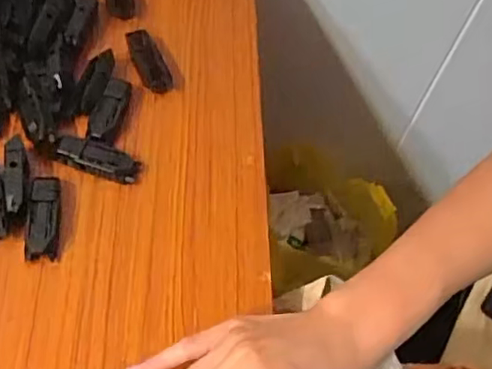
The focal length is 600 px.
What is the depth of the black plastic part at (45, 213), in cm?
41.6
